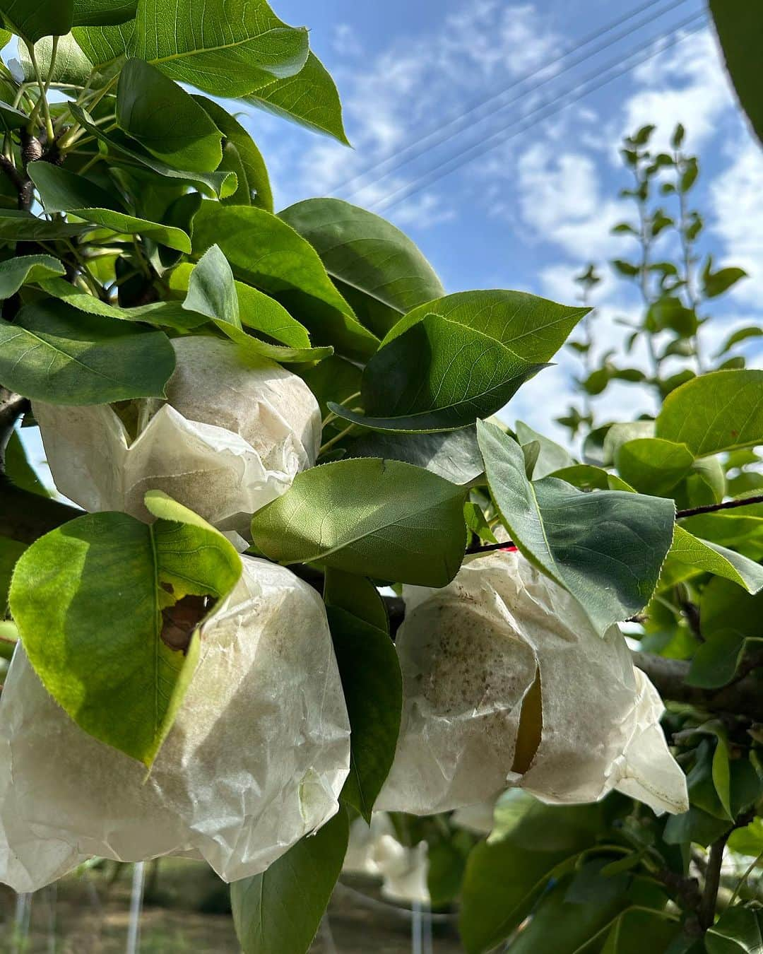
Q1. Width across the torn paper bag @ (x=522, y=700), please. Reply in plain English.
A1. That'd be about 0.150 metres.

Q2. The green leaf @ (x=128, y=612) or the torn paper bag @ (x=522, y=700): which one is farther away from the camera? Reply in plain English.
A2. I think the torn paper bag.

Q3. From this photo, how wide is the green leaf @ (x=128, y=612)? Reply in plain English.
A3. 0.072 metres

